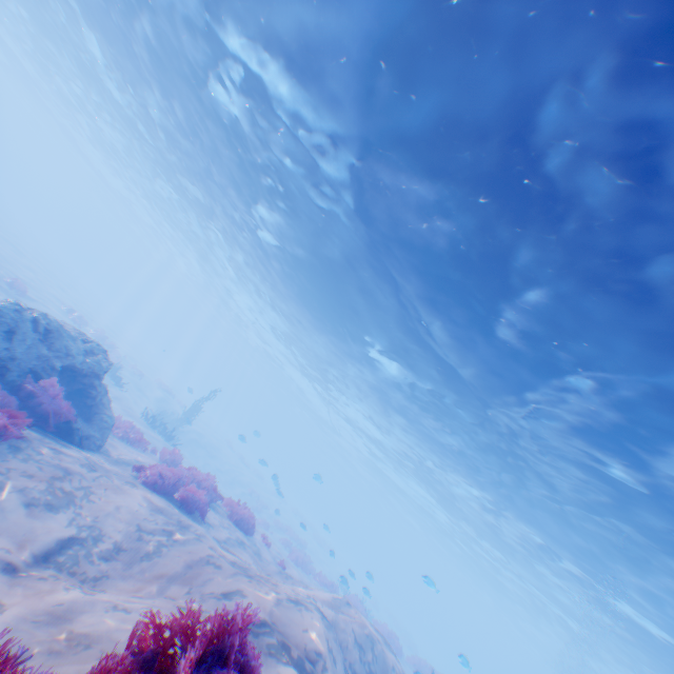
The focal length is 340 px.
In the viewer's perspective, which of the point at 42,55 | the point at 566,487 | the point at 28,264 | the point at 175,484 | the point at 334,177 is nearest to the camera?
the point at 175,484

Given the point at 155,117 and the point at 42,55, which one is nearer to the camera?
the point at 155,117

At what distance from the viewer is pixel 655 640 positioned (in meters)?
20.2

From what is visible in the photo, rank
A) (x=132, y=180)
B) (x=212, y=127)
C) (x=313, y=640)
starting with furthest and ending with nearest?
(x=132, y=180), (x=212, y=127), (x=313, y=640)

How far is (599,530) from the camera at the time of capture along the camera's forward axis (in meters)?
16.2

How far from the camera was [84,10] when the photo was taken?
18.7m

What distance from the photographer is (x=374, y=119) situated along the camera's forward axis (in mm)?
9875

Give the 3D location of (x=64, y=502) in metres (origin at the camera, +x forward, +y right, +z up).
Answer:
(6.25, -5.05, -3.07)

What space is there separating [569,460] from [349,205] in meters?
14.1

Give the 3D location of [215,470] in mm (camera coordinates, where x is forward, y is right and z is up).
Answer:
(33125, -11956, -13095)

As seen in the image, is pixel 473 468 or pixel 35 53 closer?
pixel 473 468

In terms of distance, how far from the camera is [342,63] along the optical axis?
9398mm

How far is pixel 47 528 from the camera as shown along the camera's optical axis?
5570mm

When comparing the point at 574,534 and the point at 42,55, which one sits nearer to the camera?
the point at 574,534

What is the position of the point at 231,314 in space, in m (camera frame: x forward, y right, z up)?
(53.06, -16.66, 3.57)

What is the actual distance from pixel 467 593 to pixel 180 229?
310 feet

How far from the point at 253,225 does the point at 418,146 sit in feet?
49.0

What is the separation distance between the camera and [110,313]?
161 feet

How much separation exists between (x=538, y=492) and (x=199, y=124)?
2686 cm

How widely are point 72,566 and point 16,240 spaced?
1515 inches

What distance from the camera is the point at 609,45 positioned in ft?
18.4

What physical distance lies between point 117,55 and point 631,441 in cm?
3108

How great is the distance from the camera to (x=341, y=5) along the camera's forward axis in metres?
8.34
